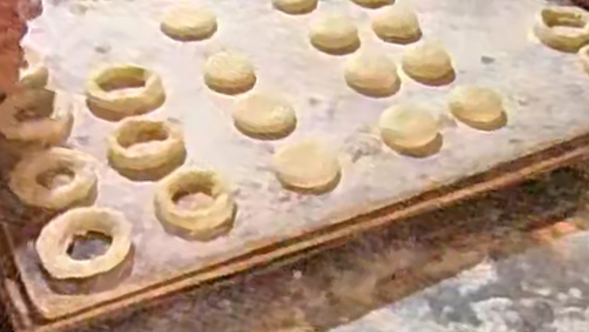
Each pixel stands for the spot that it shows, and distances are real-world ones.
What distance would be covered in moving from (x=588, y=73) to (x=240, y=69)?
0.305 m

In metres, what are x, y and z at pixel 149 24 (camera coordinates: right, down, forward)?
(-0.133, -0.130, 0.793)

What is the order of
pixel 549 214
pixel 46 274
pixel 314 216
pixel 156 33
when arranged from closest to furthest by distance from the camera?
pixel 46 274
pixel 314 216
pixel 549 214
pixel 156 33

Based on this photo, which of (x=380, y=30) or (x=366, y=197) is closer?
(x=366, y=197)

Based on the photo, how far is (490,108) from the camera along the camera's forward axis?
718mm

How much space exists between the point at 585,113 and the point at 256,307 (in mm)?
317

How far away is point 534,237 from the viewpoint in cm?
68.8

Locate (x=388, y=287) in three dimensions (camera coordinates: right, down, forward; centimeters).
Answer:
(7.0, 8.9, 64.6)

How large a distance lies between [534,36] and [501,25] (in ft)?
0.107

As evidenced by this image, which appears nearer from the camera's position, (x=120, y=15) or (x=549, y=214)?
(x=549, y=214)

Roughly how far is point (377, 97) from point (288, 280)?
0.179 metres

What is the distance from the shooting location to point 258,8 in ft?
2.690

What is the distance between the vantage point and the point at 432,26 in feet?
2.676

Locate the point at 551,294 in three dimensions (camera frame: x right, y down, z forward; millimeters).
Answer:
(191, 95, 649)

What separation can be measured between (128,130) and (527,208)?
1.068 ft

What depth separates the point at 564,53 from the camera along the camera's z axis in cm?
78.9

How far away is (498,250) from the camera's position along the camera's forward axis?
0.677 m

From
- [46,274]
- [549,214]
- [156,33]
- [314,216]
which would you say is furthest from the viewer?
[156,33]

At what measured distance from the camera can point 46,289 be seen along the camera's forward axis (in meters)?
0.562

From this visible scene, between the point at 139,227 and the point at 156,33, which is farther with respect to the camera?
the point at 156,33

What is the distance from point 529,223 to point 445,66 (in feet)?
0.526

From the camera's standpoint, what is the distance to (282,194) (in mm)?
640

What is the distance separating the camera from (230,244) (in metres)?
0.611
